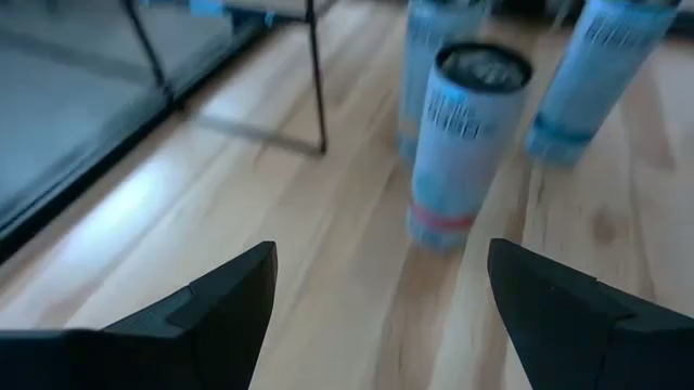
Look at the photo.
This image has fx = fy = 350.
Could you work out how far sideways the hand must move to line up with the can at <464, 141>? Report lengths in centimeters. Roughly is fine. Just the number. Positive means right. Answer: 6
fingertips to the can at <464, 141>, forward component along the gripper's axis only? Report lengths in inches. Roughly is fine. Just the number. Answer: 4
